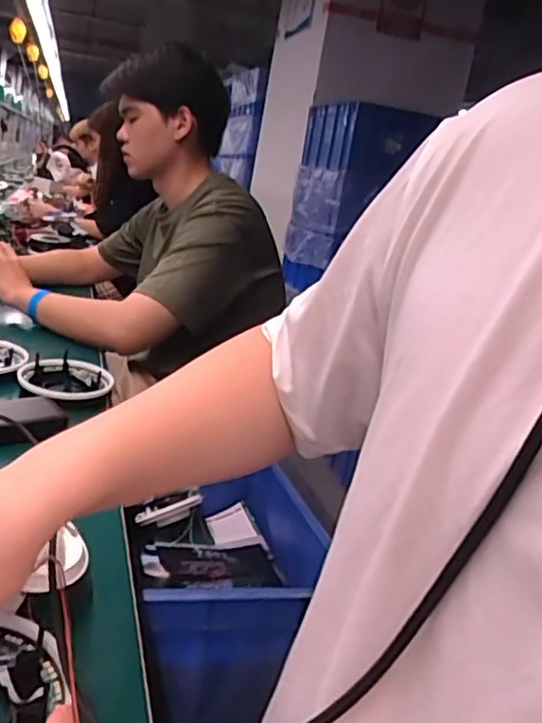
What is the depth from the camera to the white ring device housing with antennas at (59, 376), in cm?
90.2
